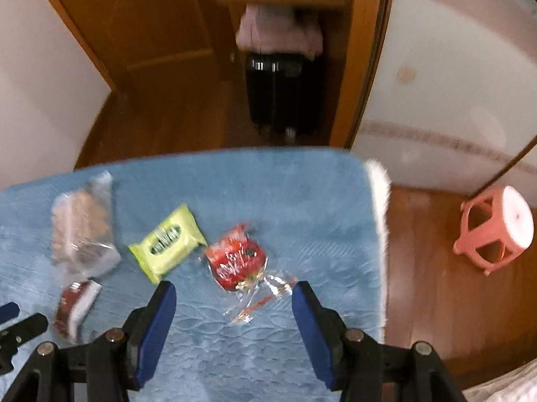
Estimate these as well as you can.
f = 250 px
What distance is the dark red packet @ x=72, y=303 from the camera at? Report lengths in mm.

231 millimeters

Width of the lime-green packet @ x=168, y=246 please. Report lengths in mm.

42 millimeters

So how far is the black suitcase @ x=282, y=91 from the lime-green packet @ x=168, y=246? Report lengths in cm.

76.6 centimeters

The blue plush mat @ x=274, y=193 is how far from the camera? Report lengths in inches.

9.4 inches

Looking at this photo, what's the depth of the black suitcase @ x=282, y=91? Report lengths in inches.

30.7 inches

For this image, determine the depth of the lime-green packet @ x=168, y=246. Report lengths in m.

0.227 meters

